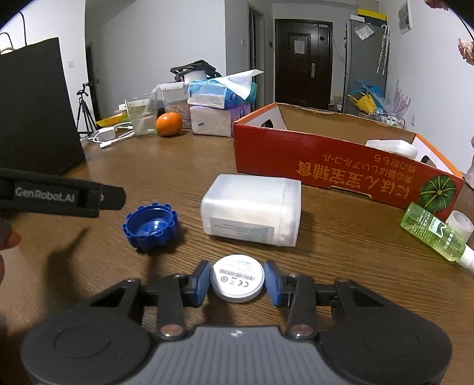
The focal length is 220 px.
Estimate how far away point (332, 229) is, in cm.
20.7
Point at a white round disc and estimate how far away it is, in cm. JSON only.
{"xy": [237, 278], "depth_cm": 13.9}
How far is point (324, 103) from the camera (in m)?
3.84
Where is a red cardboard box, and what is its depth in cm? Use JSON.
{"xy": [326, 169], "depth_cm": 24.9}
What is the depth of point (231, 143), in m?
0.41
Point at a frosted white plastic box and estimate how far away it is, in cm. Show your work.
Position in the image: (252, 210)
Edges: (202, 199), (300, 215)
Span in pixels = √((300 − 202)² + (215 − 199)²) = 99 px
Actual span ≈ 8.1 cm
Depth = focal length × actual span ÷ span in pixels = 220 × 8.1 ÷ 99 = 18.0 cm
